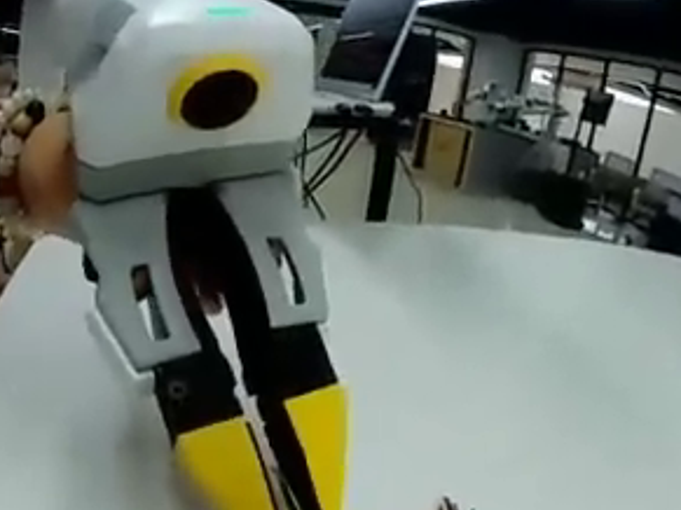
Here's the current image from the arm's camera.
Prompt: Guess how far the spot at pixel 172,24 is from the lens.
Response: Maybe 11.7 centimetres.

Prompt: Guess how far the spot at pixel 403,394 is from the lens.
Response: Maybe 29.8 centimetres.

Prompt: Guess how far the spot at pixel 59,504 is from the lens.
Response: Maybe 17.8 centimetres.

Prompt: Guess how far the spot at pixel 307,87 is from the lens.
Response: Maybe 14.9 centimetres.

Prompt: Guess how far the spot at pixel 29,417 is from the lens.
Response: Maybe 22.7 centimetres.

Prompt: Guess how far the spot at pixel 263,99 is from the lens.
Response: Maybe 14.1 centimetres.

